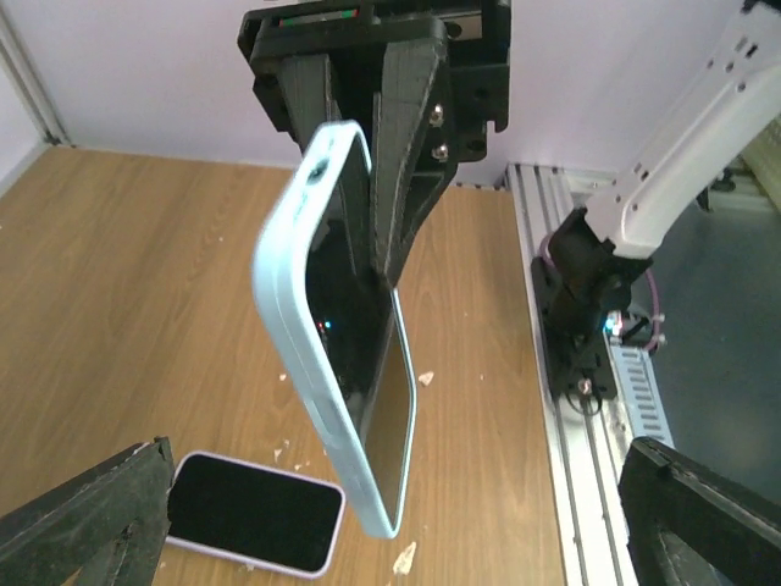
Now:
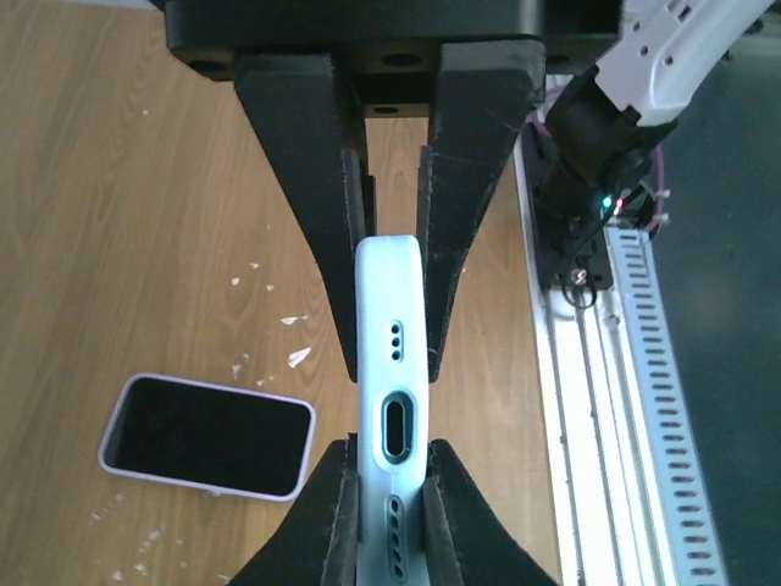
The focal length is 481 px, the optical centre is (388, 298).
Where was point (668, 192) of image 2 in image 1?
[663, 316]
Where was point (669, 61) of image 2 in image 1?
[635, 207]
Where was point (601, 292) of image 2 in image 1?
[606, 401]
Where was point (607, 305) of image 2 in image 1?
[612, 413]
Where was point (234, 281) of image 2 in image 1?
[282, 377]
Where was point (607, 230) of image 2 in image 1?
[610, 347]
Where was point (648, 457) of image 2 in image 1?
hidden
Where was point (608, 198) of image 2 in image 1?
[609, 321]
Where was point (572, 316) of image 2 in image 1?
[581, 422]
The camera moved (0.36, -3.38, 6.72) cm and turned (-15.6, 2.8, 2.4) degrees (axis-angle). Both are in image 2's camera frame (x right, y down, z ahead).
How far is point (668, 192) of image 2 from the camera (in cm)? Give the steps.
Match in image 1: (663, 316)
Lens distortion: small
With the camera's turn undone = (663, 316) rotated by (15.6, -2.8, -2.4) degrees = (638, 173)
Shift in x = 638 - 668 = -30 px
Pixels from centre = 638 - 388 = 250 px
Depth = (focal length * move right - pixels from centre * move ahead) / shift = (481 * 0.36 - 250 * 6.72) / (-30) = (173.16 - 1680) / (-30) = -1506.84 / (-30) = 50.2 cm
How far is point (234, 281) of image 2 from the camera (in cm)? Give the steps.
Match in image 1: (282, 377)
Lens distortion: small
With the camera's turn undone = (282, 377) rotated by (15.6, -2.8, -2.4) degrees = (259, 250)
Shift in y = 250 - 281 = -31 px
Pixels from centre = 250 - 298 = -48 px
Depth = (focal length * move down - pixels from centre * move ahead) / shift = (481 * (-3.38) - (-48) * 6.72) / (-31) = (-1625.78 - (-322.56)) / (-31) = -1303.22 / (-31) = 42.0 cm
